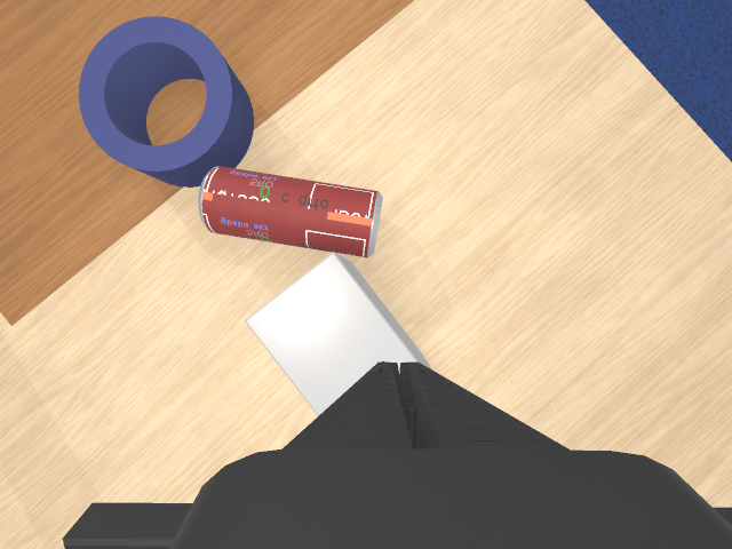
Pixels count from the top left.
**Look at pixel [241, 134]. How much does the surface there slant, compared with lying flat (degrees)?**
90

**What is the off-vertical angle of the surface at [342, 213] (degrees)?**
87

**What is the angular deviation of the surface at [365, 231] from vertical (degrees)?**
70

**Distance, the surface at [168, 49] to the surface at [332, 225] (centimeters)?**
18.5

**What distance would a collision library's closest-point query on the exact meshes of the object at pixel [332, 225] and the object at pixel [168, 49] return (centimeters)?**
0.5

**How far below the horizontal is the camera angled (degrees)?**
89

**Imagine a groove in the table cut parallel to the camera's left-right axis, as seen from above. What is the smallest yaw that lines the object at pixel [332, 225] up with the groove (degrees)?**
9

